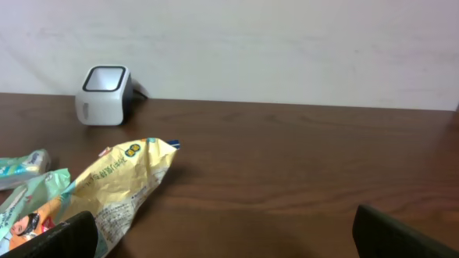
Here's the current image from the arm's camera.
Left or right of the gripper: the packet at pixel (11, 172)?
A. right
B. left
B. left
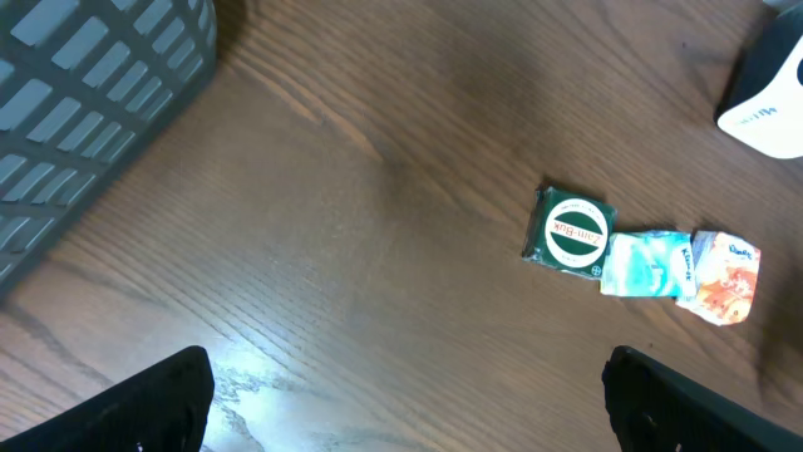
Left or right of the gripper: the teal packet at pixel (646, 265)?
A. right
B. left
A. right
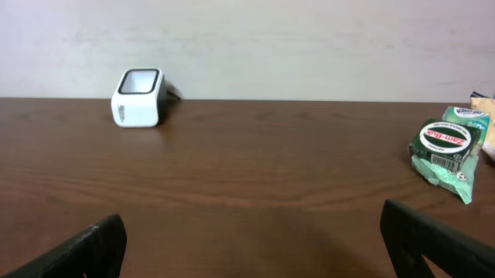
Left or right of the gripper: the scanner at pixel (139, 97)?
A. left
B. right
A. left
